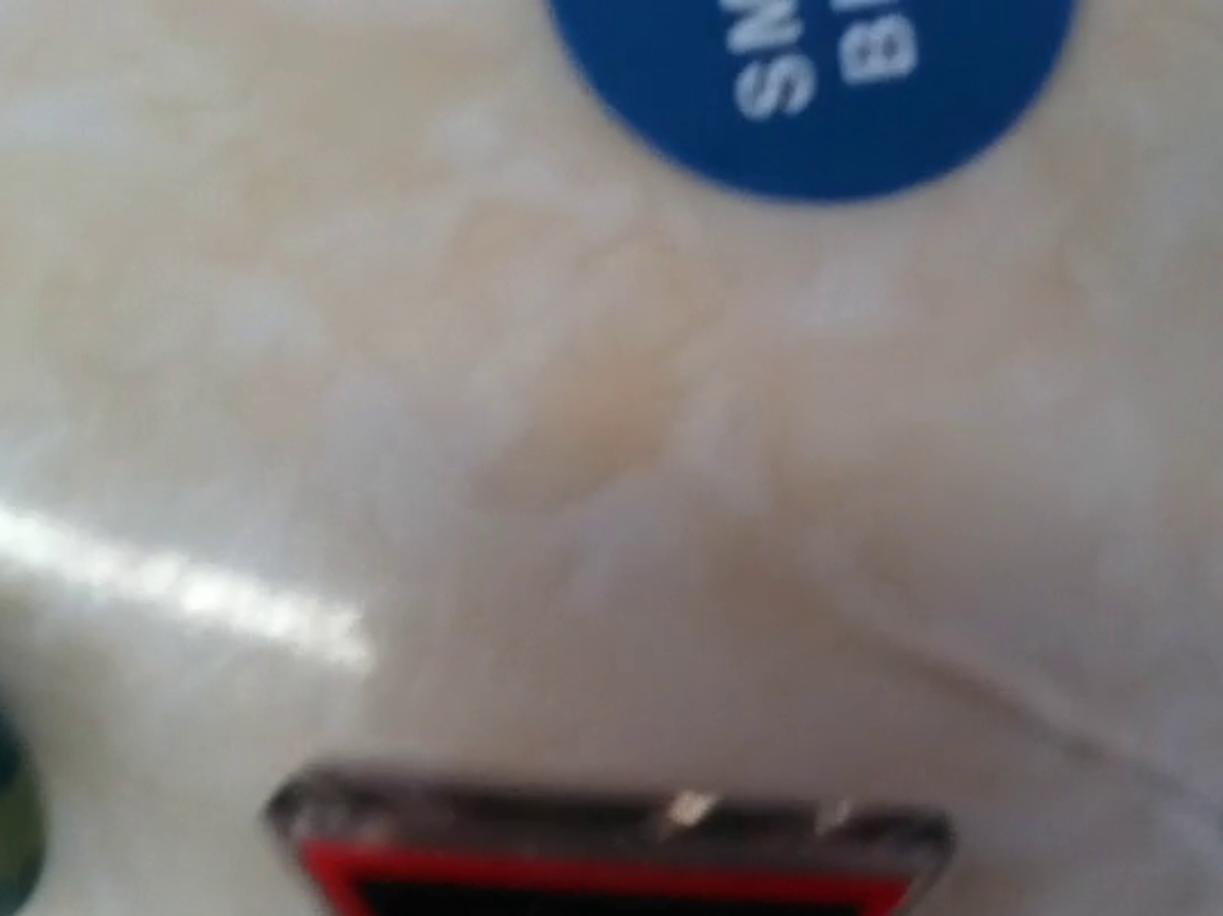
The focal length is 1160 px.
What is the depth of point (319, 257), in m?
0.11
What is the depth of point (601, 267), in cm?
10.6
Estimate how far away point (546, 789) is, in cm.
11.8
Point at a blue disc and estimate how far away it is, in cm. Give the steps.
Pixel: (792, 101)
Edges: (605, 101), (1033, 101)
Size in the image = 1033 - 605 = 428 px
Actual size ≈ 3.9 cm
Distance from the camera = focal length × actual size / size in the image = 1160 × 3.9 / 428 = 10.6 cm
